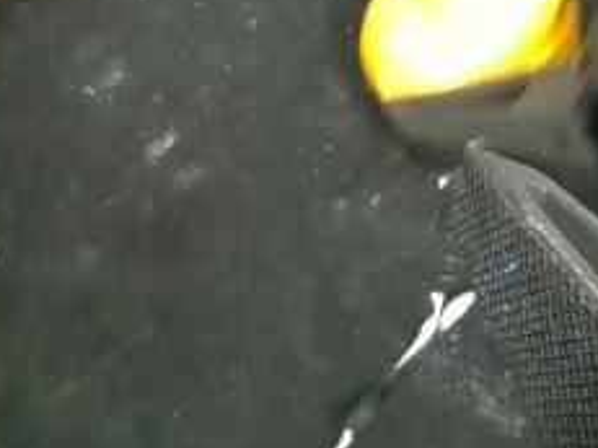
### The spot at 438,224 vs the pear near 467,1: how much deeper into the scene is the first? In centimeters, please. Roughly is fine.
4 cm

### How far does the white tear near 425,332 lie from the point of view of this shot? In centimeters, please. Roughly is fine.
31 cm

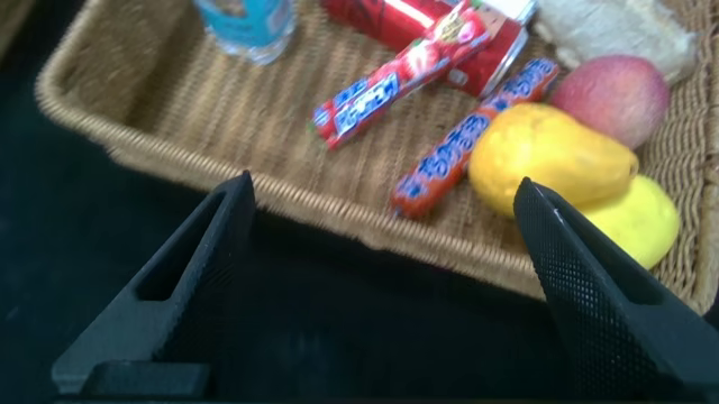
### The spot at 303,244 vs the yellow pear near 551,157: how much deeper into the scene is the first? In centimeters, please. Roughly is fine.
6 cm

### How far does the spot at 172,181 lie from the point of view of this shot? In centimeters, please. Roughly is fine.
27 cm

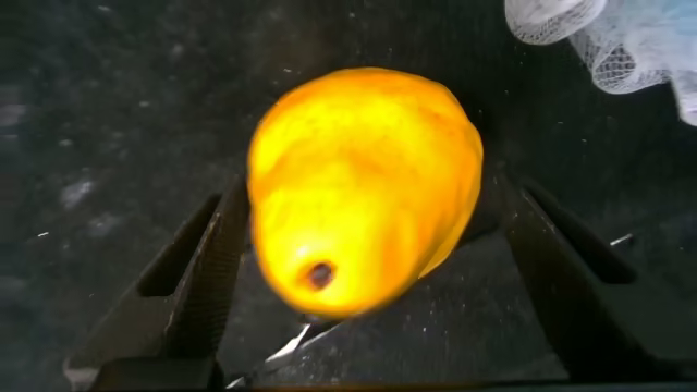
### The spot at 49,306 vs the spot at 453,223: how much deeper into the scene is the first? In centimeters, please. Roughly is fine.
7 cm

### How far does the lumpy yellow pear near 365,186 lie from the point of view of this shot? In centimeters, please. Roughly is fine.
7 cm

